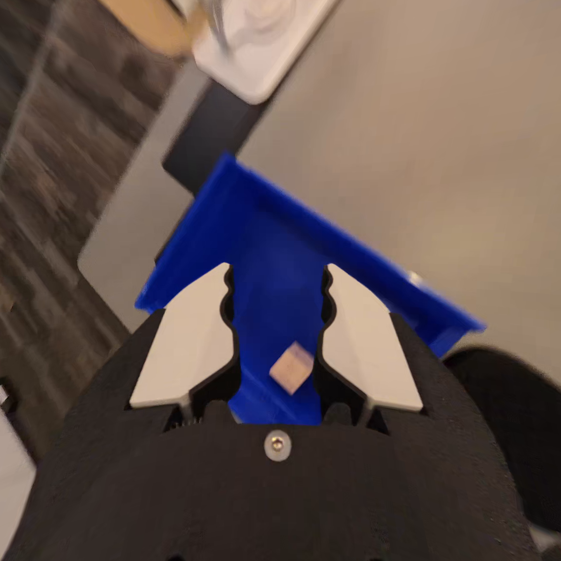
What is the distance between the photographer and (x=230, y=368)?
7.0 centimetres

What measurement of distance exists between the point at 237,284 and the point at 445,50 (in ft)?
1.23

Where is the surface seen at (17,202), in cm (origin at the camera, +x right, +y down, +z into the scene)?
(-203.0, -60.0, 182.0)

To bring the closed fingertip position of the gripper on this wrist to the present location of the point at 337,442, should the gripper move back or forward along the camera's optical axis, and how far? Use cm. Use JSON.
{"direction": "back", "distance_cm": 9.4}

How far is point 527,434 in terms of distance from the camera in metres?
0.23

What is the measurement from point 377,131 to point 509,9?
16.4cm

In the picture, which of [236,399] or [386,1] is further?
[386,1]

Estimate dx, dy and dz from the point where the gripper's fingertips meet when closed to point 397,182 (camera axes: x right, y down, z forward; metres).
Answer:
(0.142, -0.110, 0.139)

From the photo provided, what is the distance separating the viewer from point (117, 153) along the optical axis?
144.0cm

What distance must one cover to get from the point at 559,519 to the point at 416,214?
1.075 ft

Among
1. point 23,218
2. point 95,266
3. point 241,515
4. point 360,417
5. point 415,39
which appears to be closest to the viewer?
point 241,515

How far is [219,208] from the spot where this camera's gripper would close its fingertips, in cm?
17.2

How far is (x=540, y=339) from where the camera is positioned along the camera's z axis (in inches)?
9.51

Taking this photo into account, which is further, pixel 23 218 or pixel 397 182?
pixel 23 218

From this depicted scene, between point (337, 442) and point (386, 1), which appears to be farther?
point (386, 1)

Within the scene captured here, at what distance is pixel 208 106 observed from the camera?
0.37 m

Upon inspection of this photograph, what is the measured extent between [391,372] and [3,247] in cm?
293.2

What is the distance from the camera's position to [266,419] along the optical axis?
256 millimetres

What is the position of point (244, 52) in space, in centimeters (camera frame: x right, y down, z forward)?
(-5.3, -33.4, 34.4)

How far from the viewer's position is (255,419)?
24.7cm

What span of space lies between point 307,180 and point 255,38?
225mm

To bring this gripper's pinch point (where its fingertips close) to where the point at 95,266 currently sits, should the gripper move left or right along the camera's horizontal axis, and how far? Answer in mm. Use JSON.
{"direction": "left", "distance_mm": 356}

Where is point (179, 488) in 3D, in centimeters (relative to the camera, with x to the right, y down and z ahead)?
(-1.8, 3.8, 4.3)

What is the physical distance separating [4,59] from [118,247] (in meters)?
2.90

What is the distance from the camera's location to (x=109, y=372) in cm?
6.7

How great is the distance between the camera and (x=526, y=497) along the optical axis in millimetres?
233

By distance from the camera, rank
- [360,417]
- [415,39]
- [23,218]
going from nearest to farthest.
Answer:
[360,417] < [415,39] < [23,218]
